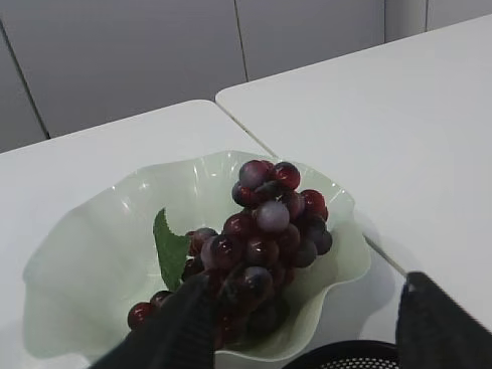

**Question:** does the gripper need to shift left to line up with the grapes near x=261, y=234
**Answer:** Yes

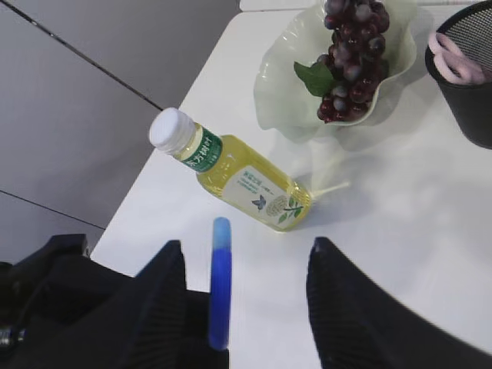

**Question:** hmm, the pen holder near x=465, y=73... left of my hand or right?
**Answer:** Right

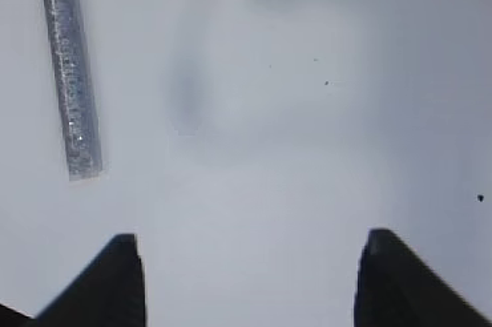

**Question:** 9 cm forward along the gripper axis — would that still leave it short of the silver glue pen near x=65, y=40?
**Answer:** Yes

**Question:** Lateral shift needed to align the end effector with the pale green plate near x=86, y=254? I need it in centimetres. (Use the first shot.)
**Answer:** Left: 15.3 cm

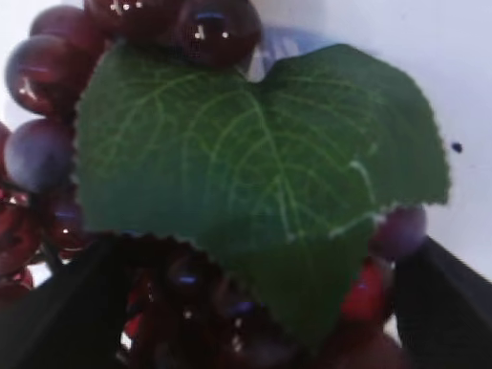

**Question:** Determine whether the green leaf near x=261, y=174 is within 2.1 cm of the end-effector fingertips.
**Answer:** No

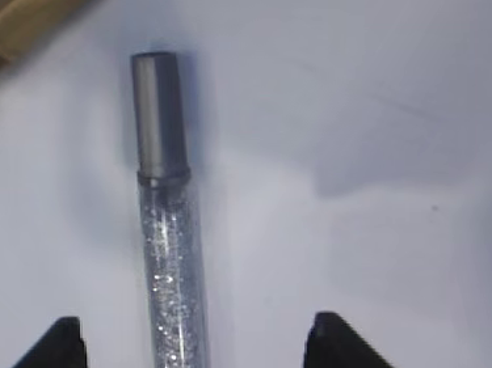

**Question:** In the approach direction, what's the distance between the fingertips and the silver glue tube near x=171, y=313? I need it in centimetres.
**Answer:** 4.4 cm

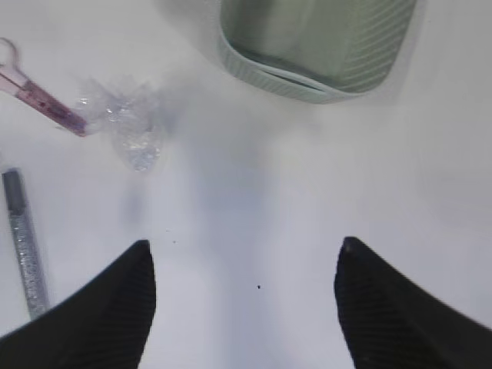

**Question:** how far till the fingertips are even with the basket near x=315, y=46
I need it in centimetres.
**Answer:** 30.4 cm

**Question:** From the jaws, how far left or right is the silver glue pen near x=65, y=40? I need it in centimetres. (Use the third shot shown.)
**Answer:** Left: 8.2 cm

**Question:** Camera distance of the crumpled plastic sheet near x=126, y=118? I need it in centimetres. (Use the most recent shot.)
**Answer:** 35.6 cm

